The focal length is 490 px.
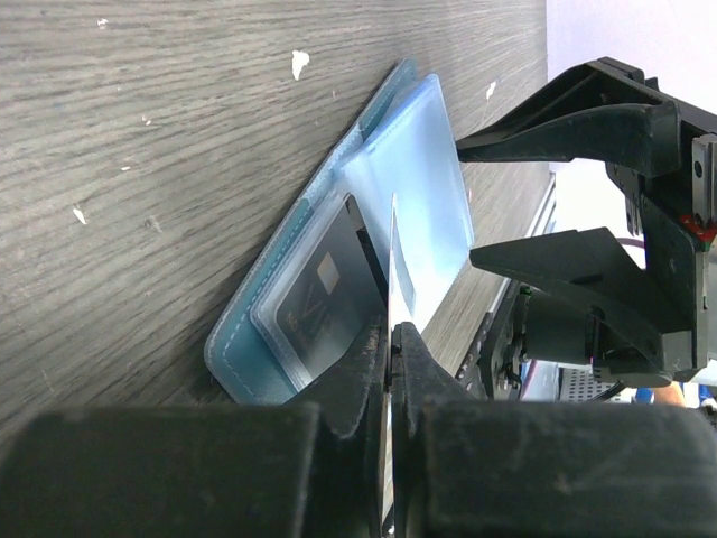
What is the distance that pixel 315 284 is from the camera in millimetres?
143

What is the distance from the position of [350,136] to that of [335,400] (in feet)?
0.357

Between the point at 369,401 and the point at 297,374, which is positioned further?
the point at 297,374

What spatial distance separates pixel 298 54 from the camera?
147 mm

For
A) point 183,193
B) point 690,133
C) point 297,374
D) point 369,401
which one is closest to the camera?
point 369,401

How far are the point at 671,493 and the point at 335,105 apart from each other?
15.7 cm

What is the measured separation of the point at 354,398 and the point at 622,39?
615mm

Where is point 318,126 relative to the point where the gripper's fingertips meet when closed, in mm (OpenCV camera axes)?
(-22, -65, 9)

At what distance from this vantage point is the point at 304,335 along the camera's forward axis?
140 millimetres

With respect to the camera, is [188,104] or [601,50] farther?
[601,50]

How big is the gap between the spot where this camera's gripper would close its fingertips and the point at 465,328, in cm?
17.4

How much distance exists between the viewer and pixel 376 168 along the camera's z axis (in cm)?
16.9

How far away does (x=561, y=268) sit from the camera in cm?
23.2

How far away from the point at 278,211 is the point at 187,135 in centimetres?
3.6

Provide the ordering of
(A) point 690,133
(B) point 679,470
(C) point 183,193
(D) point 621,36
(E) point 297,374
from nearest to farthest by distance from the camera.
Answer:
(B) point 679,470
(C) point 183,193
(E) point 297,374
(A) point 690,133
(D) point 621,36

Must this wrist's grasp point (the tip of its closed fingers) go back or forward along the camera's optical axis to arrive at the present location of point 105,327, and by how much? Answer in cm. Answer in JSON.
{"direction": "back", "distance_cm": 5.1}

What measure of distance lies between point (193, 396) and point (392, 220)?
0.282 feet

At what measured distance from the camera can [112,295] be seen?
99 millimetres

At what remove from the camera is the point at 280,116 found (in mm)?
141

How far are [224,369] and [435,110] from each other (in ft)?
0.441

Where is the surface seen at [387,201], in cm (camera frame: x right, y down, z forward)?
(1.1, -2.4, 17.4)

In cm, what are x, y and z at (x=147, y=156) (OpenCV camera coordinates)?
(-4.4, -2.4, 10.5)

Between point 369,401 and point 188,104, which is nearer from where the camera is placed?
point 369,401

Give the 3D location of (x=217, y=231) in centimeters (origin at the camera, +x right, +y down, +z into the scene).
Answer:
(-3.5, -0.9, 12.3)

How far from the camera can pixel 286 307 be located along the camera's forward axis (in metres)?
0.135

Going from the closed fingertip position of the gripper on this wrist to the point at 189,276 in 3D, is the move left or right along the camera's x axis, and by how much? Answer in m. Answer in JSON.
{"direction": "left", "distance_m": 0.048}

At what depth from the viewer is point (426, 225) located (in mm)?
196
